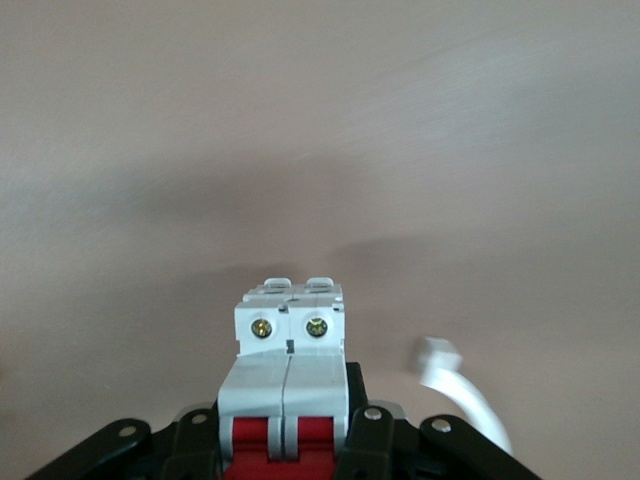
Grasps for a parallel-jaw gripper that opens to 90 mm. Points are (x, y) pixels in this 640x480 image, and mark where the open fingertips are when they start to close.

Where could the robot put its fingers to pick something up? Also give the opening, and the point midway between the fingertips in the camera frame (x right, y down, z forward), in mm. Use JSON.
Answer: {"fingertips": [[440, 409], [486, 377]], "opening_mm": 33, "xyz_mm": [83, 90, 227]}

